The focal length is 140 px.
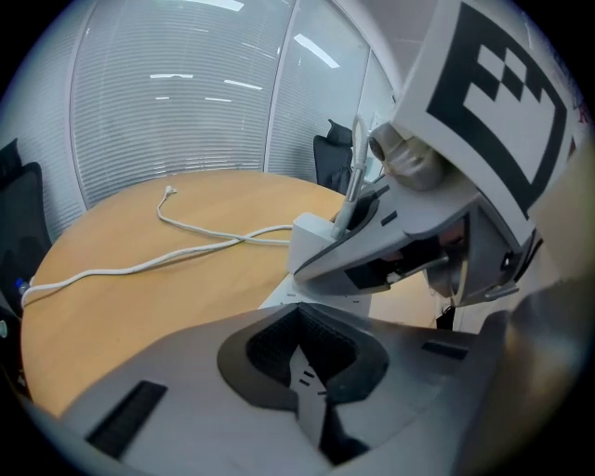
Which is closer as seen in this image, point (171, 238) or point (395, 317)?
point (395, 317)

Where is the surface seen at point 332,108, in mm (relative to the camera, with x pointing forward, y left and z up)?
(960, -317, 1127)

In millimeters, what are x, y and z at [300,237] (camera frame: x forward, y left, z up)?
(128, -4, -2)

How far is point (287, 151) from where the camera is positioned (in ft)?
3.100

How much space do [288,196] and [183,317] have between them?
0.396 meters

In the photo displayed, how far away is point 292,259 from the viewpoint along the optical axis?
0.133m

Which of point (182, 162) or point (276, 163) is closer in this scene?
point (182, 162)

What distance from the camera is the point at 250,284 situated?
0.487 feet

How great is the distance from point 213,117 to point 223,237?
74.9 cm

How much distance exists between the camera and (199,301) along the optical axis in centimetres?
11.8

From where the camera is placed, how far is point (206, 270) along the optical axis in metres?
0.153

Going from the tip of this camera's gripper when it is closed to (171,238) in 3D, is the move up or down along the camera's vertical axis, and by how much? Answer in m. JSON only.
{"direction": "up", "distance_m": 0.049}

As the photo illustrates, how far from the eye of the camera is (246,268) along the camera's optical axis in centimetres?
16.8

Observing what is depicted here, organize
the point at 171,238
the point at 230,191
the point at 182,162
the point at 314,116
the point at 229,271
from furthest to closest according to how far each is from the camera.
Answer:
the point at 314,116 > the point at 182,162 > the point at 230,191 > the point at 171,238 > the point at 229,271

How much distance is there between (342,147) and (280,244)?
1152 millimetres

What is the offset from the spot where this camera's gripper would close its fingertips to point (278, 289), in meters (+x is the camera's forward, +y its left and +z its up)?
(0.017, 0.025, 0.002)

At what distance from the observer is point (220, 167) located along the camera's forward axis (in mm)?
704

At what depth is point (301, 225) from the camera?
0.126 meters

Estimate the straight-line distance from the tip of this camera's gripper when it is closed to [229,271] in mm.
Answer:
102

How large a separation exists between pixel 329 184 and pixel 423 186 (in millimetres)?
993

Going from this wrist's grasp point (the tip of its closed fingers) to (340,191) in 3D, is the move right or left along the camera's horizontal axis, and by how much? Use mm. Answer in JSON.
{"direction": "right", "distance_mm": 318}

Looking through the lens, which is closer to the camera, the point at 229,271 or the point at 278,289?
the point at 278,289

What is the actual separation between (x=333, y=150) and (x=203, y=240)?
1081 mm

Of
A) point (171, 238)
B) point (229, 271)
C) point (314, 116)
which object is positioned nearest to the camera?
point (229, 271)

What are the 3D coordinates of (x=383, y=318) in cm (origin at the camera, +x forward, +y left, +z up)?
(13.3, -10.1, -9.6)

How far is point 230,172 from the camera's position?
640 mm

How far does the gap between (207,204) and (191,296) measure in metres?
0.250
